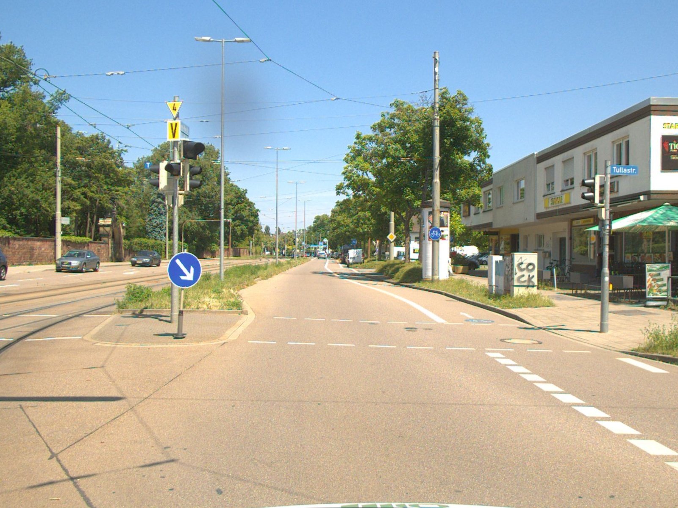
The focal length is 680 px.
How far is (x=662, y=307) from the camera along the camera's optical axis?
58.3ft

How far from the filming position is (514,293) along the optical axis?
70.5ft

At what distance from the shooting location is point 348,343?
12.4 meters

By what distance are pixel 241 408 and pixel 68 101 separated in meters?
65.2

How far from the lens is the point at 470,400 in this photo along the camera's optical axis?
298 inches

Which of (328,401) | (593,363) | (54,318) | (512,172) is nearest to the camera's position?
(328,401)

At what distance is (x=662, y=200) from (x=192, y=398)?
78.6 feet

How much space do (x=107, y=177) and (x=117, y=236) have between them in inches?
252

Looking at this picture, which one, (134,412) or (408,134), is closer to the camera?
(134,412)

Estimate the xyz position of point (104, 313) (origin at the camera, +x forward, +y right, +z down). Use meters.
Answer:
(17.85, -6.06, 1.45)

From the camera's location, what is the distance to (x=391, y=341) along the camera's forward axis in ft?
42.1

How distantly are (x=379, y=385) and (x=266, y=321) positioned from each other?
764 centimetres

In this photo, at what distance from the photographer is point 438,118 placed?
3862 cm

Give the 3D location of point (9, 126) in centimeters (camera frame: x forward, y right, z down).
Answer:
(5688, -2706, -1000)

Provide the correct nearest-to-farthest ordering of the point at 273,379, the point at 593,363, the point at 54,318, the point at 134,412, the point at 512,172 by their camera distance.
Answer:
the point at 134,412 → the point at 273,379 → the point at 593,363 → the point at 54,318 → the point at 512,172

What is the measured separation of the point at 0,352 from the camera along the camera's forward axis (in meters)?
11.5

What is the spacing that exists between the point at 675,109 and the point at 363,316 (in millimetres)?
15355

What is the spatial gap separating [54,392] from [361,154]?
44374 millimetres

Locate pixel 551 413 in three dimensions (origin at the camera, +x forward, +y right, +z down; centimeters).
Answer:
(697, 218, 156)

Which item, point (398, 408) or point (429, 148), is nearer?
point (398, 408)

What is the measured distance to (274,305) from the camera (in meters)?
20.3

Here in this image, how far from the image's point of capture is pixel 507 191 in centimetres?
4489

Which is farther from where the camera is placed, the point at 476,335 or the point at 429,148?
the point at 429,148
